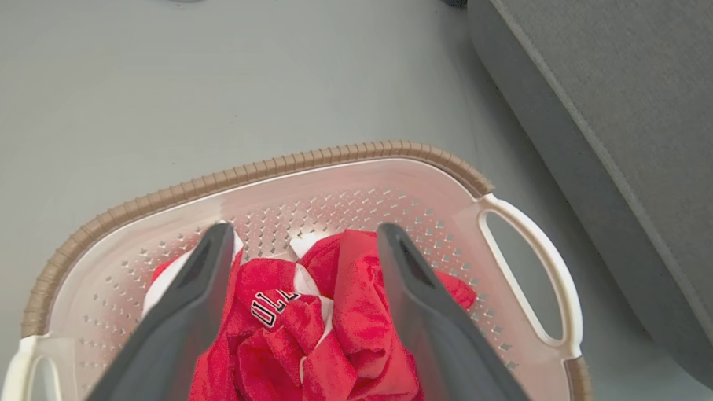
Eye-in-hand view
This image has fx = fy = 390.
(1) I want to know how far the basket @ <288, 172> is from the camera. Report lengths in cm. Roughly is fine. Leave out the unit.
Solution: 24
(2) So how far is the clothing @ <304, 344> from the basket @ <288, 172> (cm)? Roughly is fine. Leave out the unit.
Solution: 11
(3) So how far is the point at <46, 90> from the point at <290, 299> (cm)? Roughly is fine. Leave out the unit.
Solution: 35
